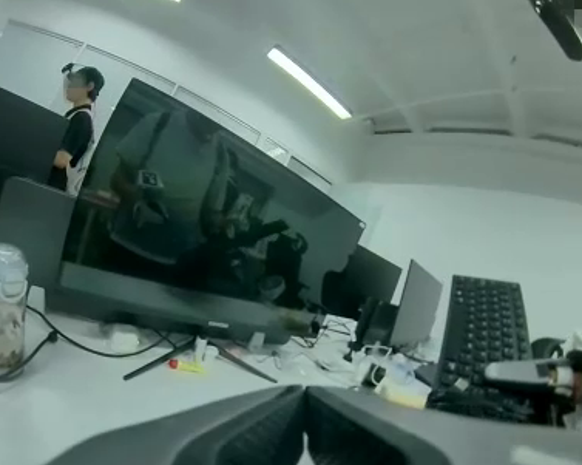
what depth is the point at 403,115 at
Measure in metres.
3.01
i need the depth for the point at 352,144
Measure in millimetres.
3891
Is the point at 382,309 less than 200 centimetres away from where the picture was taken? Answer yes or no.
Yes
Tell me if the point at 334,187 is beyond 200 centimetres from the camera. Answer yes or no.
Yes
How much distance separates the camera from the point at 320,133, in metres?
3.52
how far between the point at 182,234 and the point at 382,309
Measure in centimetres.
90
